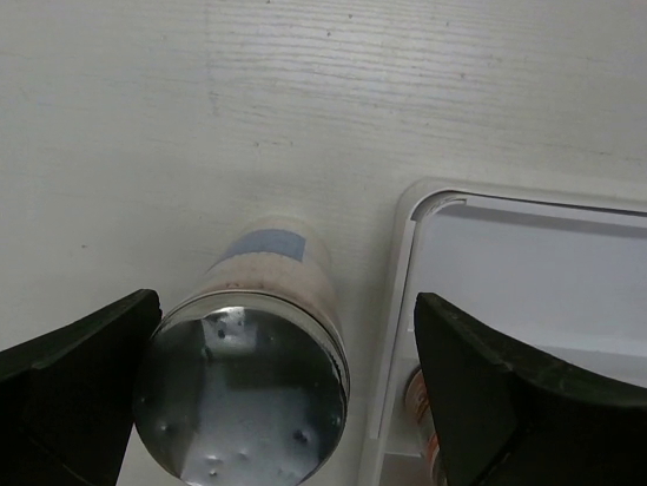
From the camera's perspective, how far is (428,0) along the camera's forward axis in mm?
239

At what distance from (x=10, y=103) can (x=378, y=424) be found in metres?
0.27

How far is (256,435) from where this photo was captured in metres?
0.12

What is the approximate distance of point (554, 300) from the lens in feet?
0.87

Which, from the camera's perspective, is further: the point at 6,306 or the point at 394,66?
the point at 6,306

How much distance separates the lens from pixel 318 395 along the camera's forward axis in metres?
0.12

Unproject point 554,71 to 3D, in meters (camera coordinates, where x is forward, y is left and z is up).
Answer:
(0.247, -0.120, 0.089)

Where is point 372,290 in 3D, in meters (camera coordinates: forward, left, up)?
(0.268, -0.028, -0.028)

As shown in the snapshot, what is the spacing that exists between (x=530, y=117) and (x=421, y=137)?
5.9 centimetres

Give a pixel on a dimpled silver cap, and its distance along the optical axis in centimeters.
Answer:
(239,405), 11.4 centimeters

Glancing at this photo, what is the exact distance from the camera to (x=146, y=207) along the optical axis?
0.842 feet

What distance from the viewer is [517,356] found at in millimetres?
92

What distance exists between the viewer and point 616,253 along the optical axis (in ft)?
0.86

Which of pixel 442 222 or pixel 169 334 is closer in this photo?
pixel 169 334

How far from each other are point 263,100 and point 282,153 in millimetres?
30

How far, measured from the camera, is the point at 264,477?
12.0 centimetres

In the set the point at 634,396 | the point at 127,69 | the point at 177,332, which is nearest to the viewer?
the point at 634,396

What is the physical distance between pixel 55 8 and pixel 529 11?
0.25 meters
